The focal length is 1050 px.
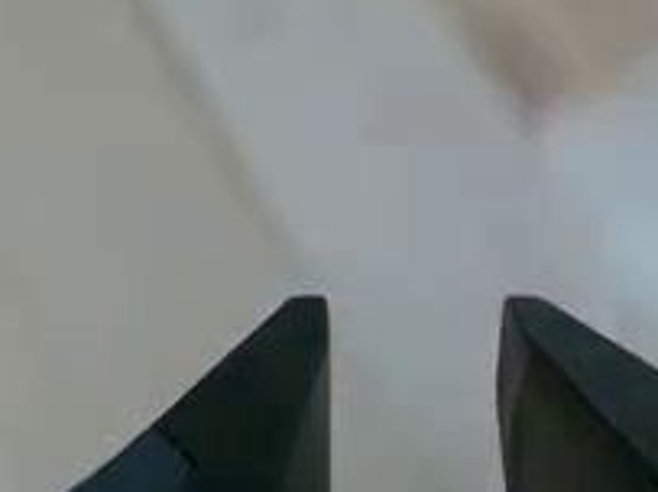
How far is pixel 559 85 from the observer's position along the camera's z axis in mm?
176

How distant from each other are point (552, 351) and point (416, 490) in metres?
0.08

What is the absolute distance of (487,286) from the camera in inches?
6.66

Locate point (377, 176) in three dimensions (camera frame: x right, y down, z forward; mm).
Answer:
(8, -12, 177)

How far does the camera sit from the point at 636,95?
0.17m

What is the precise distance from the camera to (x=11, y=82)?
19.3 cm

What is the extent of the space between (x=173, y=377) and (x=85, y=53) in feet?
0.21

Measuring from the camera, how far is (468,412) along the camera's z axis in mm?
165

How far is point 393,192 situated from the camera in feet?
0.58

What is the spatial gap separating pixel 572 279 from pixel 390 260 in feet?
0.10

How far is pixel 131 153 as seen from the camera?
18.5 cm

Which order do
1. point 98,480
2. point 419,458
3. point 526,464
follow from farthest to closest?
point 419,458
point 526,464
point 98,480

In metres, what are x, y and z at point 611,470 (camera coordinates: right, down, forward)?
(0.020, 0.016, 0.075)

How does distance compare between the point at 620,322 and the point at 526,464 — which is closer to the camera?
the point at 526,464

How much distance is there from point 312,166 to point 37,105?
0.176 feet

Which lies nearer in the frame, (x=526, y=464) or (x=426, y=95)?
(x=526, y=464)

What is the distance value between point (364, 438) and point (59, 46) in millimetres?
91

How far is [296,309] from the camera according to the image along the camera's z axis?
4.03 inches

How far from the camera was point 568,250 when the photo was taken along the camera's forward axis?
16.9cm

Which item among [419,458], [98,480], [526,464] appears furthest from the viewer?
[419,458]

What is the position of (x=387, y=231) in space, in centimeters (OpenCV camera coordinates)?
(1.0, -0.3, 17.4)

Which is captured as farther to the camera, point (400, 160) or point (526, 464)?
point (400, 160)

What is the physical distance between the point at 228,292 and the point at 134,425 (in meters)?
0.03
